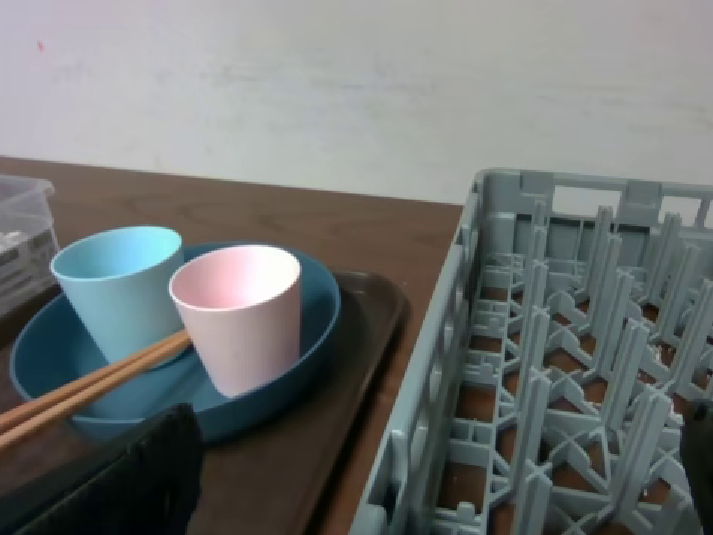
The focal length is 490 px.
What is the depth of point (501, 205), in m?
0.46
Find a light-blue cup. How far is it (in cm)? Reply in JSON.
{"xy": [87, 268], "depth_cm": 32.2}
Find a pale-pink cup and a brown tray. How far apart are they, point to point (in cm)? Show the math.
Pale-pink cup: pixel (236, 286), depth ≈ 32.4 cm
Brown tray: pixel (266, 469), depth ≈ 28.2 cm
Gap across the image ≈ 11.1 cm
Depth gap = 32.4 − 28.2 = 4.2 cm
Total distance = √(gap across the image² + depth gap²) = √(11.1² + 4.2²) = 11.9 cm
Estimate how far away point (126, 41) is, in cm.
62.4
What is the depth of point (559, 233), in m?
0.48
